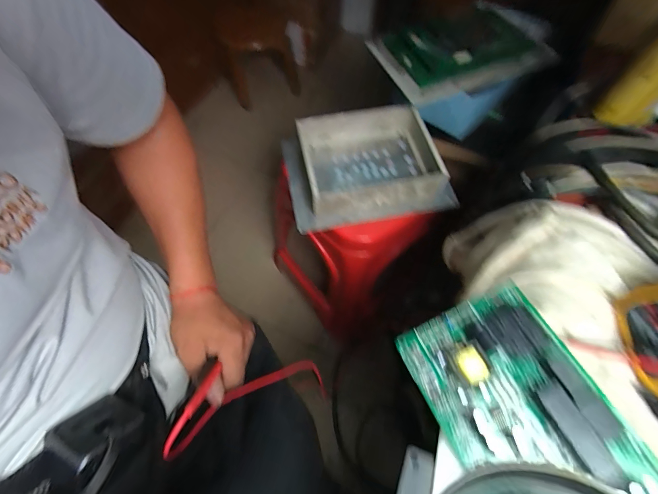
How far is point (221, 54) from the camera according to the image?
1221 millimetres

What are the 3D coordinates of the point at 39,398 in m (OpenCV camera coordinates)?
(-0.207, 0.108, 0.231)

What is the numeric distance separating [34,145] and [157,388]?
0.245 meters

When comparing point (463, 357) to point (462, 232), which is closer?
point (463, 357)

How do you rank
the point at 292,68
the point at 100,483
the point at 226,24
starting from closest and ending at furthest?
the point at 100,483 < the point at 226,24 < the point at 292,68

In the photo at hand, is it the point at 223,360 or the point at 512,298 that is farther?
the point at 223,360

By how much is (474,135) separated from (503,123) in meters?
0.060

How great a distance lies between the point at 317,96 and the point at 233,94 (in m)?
0.346

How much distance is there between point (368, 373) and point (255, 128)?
42.54 inches

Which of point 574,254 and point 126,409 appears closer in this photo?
point 126,409

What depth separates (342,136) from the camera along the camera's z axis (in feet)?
2.228

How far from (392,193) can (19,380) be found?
517mm

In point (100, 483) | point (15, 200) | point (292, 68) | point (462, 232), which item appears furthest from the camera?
point (292, 68)

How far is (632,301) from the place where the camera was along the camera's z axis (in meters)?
0.286

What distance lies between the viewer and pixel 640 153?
1.171ft

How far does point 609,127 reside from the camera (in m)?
0.381

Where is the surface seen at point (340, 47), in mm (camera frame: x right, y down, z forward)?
(44, -743, 1205)

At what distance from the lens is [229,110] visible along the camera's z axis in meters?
1.360

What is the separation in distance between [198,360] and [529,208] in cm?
39.7

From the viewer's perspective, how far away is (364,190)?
554 millimetres

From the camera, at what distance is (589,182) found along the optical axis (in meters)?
0.369

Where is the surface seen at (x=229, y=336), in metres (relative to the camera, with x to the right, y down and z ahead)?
(-0.107, 0.096, 0.348)

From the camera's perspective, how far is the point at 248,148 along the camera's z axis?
143.9 centimetres
